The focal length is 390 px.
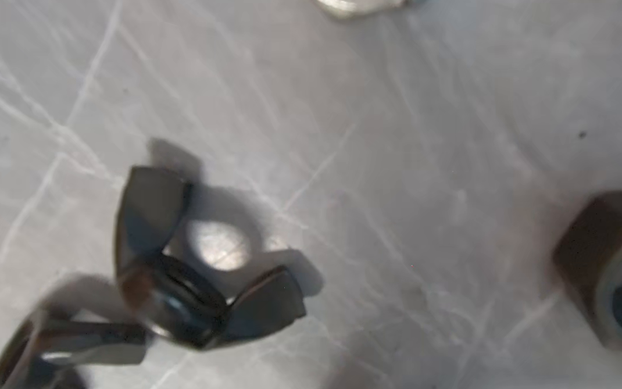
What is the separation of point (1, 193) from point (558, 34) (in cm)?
10.9

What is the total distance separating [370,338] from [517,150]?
48 millimetres

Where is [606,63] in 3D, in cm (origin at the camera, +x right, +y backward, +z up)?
(4.8, -5.9, 2.0)

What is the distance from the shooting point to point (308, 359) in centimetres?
9.0

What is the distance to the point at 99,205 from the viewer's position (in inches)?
3.44

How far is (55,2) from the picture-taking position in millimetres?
76

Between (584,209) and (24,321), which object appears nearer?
(584,209)

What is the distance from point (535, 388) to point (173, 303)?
0.260ft

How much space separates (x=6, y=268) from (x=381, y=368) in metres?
0.086

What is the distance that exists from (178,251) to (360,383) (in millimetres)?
49

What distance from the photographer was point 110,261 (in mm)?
92

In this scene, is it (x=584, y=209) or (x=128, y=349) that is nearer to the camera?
(x=584, y=209)

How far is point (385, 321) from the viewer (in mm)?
82

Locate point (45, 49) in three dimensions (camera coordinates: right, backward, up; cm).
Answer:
(-4.5, -7.9, 2.3)

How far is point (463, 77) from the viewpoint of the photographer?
0.065 meters

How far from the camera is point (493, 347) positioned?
0.079 m

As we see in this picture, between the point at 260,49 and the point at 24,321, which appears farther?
the point at 24,321

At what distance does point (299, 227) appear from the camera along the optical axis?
0.261 feet

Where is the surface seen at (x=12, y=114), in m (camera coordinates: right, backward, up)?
(-0.054, -0.085, 0.013)

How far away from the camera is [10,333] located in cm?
10.4
